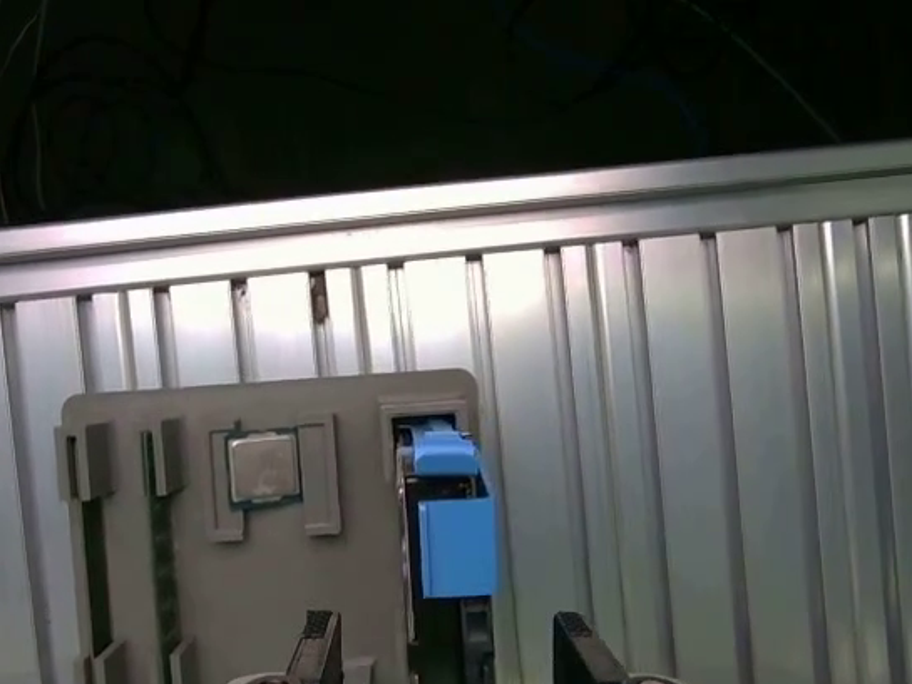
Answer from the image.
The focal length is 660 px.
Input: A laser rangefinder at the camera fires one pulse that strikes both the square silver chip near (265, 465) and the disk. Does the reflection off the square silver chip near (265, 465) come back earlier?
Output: no
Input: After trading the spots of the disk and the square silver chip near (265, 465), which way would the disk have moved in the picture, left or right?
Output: left
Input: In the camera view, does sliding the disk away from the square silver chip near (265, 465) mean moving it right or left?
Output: right
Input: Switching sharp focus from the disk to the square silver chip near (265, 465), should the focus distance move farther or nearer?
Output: farther
